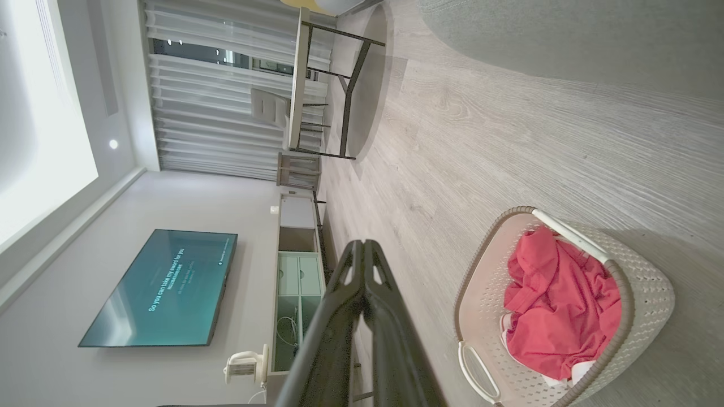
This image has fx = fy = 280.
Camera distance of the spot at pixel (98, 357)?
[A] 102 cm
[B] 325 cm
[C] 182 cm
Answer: C
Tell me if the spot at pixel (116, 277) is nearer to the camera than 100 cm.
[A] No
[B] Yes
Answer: A
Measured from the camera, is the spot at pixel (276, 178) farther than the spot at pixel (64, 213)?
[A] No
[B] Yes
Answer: B
